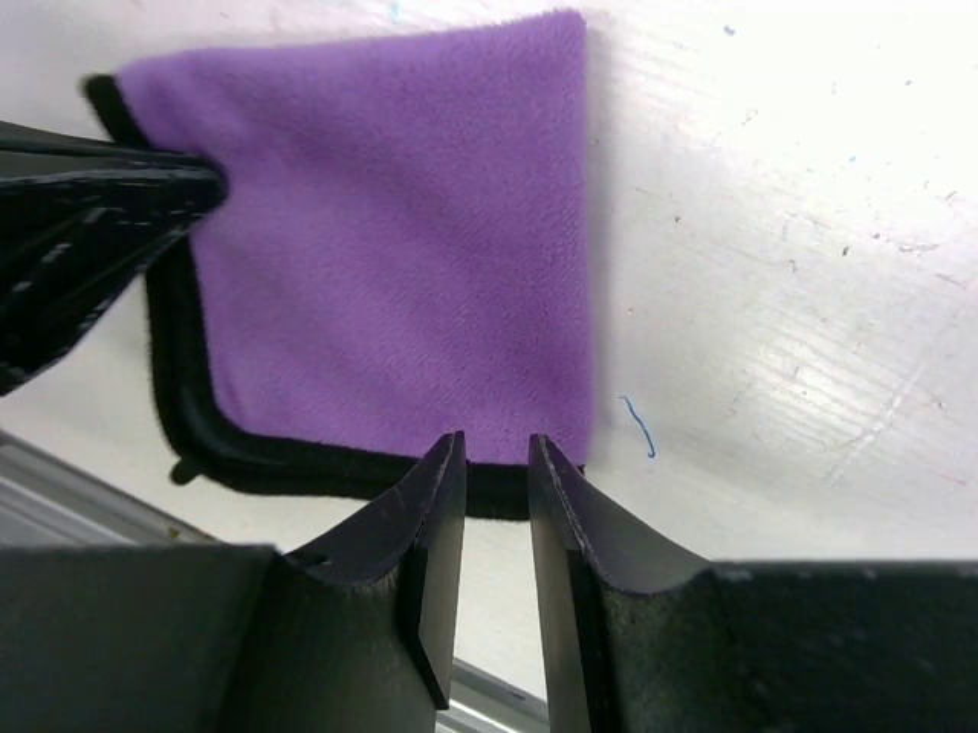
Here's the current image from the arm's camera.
claw tip to the black edging distance	0.114 meters.
lateral correction for the purple cloth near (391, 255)	Left.
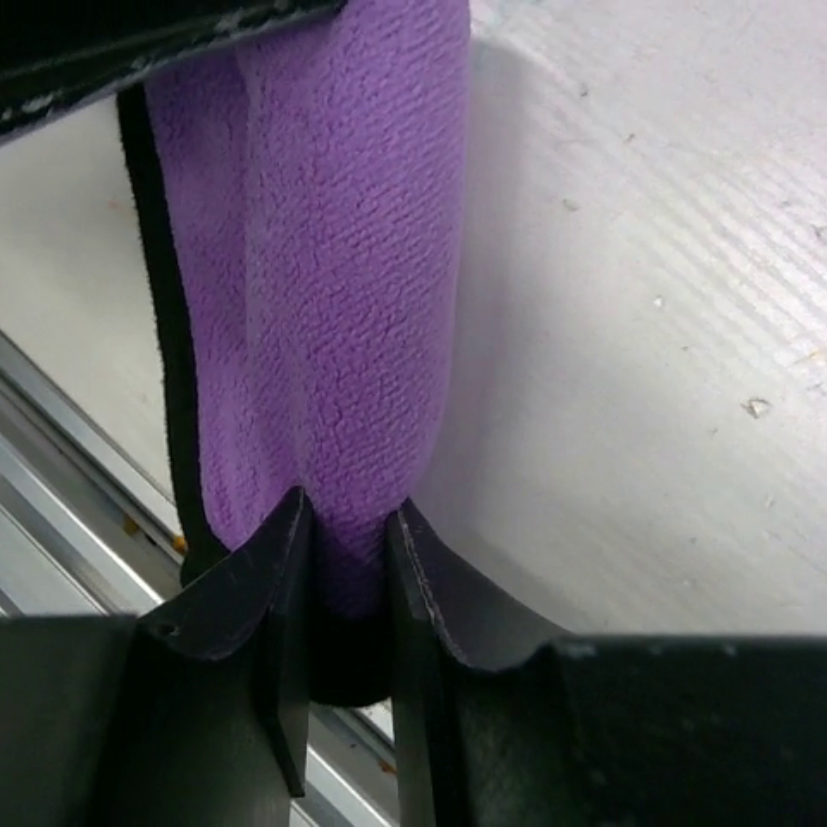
claw tip to the purple cloth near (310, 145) distance	0.074 meters.
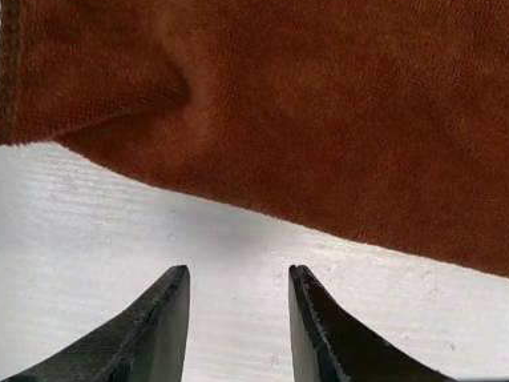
claw tip to the cloth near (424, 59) distance	0.088 meters.
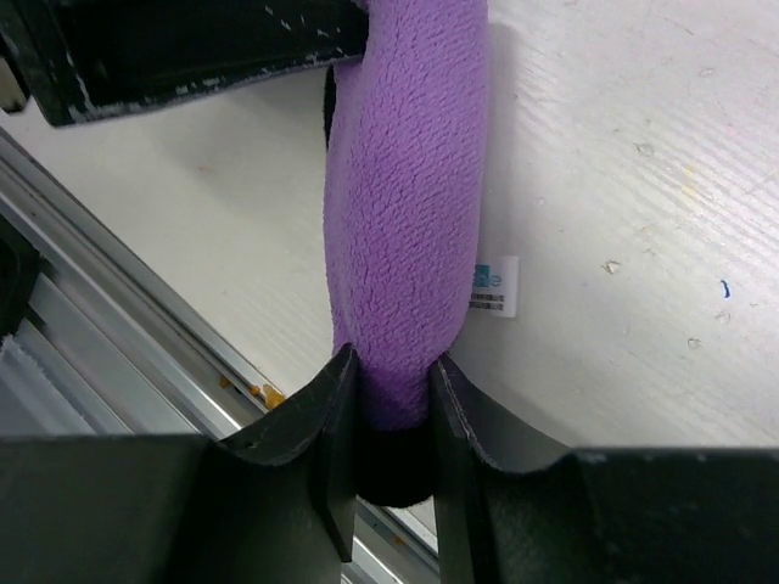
claw tip to the white tag distance	0.043 meters.
